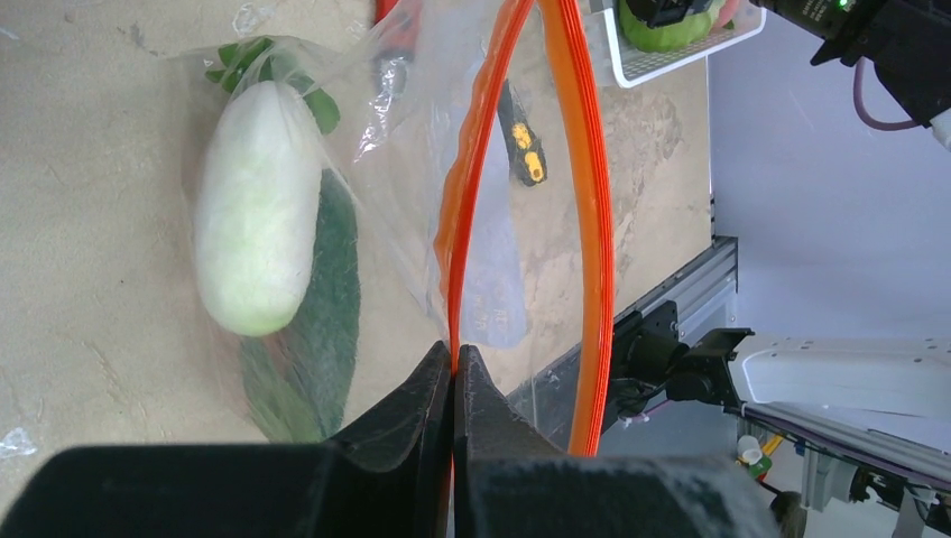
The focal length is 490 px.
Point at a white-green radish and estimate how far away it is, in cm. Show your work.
Position in the image: (259, 191)
Endpoints: (241, 334), (274, 82)
Span in the image = sqrt((274 - 241)^2 + (334 - 82)^2) = 254 px
Real span ≈ 12.7 cm
Distance from the camera = focal length * real span / span in the image = 490 * 12.7 / 254 = 24.5 cm
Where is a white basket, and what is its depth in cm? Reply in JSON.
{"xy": [635, 66], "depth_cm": 47.4}
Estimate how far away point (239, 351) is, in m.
0.329
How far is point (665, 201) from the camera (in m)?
0.639
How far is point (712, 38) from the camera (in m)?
0.515
